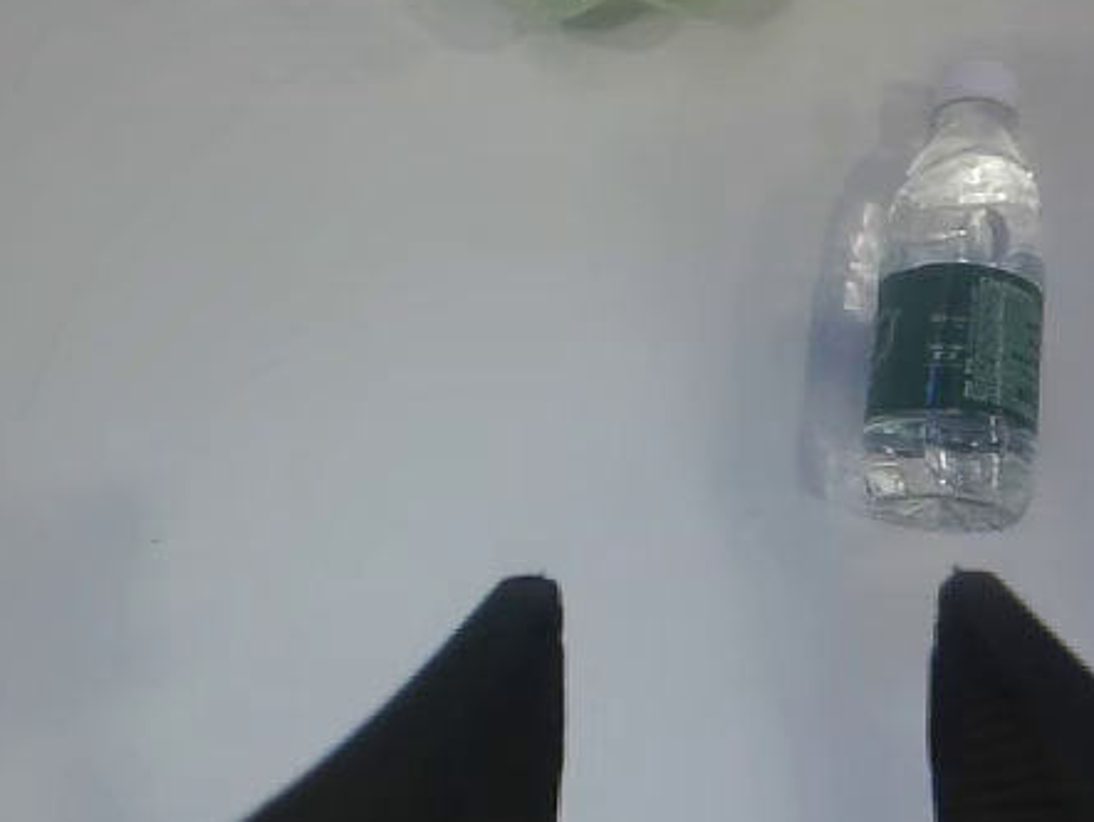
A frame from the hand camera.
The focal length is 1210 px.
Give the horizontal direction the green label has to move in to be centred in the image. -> Left.
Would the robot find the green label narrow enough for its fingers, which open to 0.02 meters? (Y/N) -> N.
